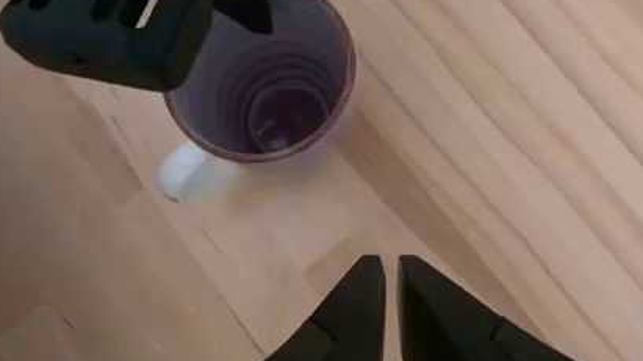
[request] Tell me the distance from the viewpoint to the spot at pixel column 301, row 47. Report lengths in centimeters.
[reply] 27.0 centimeters.
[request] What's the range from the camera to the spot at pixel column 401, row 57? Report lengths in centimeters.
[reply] 32.4 centimeters.
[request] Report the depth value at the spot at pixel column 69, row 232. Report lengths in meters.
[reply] 0.324 meters.
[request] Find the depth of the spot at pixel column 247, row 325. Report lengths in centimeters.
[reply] 30.6 centimeters.
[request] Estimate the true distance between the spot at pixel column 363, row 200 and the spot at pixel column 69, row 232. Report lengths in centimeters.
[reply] 18.5 centimeters.
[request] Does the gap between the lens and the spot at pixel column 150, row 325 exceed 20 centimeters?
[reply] Yes.
